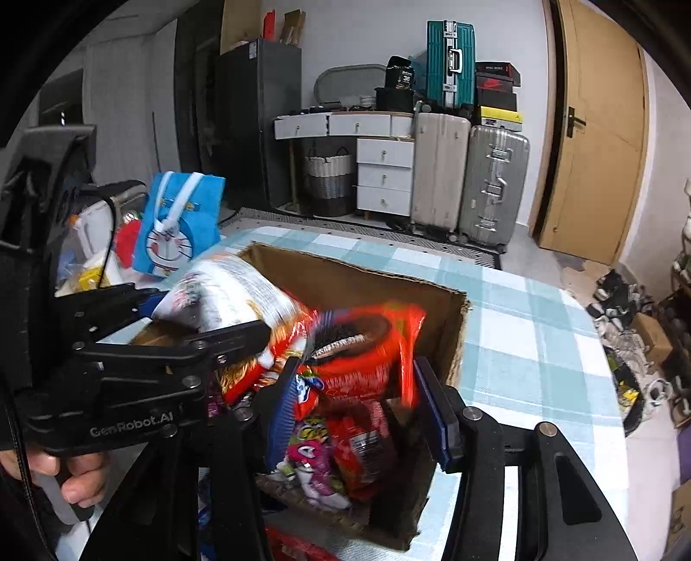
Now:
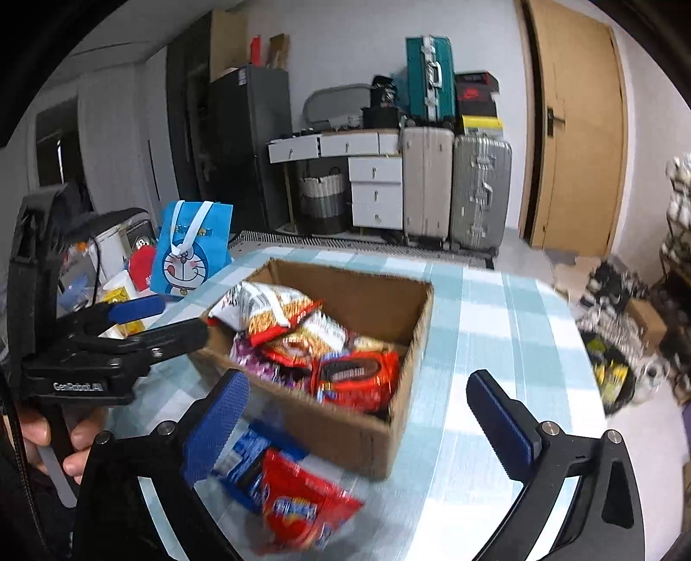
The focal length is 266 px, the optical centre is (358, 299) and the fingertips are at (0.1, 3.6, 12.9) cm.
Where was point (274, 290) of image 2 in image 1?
[244, 282]
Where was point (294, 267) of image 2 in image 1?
[282, 255]
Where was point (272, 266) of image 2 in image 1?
[253, 252]
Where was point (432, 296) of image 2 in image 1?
[466, 313]
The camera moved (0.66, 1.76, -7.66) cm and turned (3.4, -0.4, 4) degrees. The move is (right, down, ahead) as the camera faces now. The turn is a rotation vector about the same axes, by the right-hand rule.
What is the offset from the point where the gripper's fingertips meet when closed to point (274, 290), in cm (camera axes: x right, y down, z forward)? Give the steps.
In image 1: (244, 282)
Lens distortion: too large to triangulate
Estimated depth ≈ 25.6 cm
Right of the camera ≈ -8.3 cm
Down from the camera ≈ -0.9 cm
From the fingertips = (right, down, depth) - fingertips = (-8.3, -0.9, 25.6) - (0.1, 3.6, 12.9) = (-8.4, -4.5, 12.7) cm
Between the fingers? no
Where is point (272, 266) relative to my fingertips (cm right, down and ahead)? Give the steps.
In image 1: (253, 252)
Lens distortion: too large to triangulate
Estimated depth ≈ 33.4 cm
Right of the camera ≈ -11.2 cm
Down from the camera ≈ -4.2 cm
From the fingertips = (right, down, depth) - fingertips = (-11.2, -4.2, 33.4) - (0.1, 3.6, 12.9) = (-11.3, -7.8, 20.5) cm
Between the fingers? no
